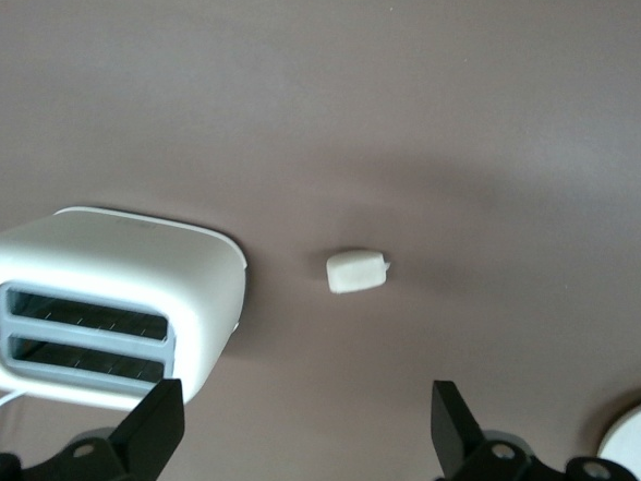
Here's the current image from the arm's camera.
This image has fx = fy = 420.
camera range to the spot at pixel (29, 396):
55 centimetres.
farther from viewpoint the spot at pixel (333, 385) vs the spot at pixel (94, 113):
The spot at pixel (333, 385).
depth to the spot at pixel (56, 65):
45 centimetres.
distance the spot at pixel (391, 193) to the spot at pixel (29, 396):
53 centimetres.
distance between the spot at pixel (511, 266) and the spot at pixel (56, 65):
54 centimetres.
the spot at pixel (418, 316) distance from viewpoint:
50 centimetres.
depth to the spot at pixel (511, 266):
48 centimetres.
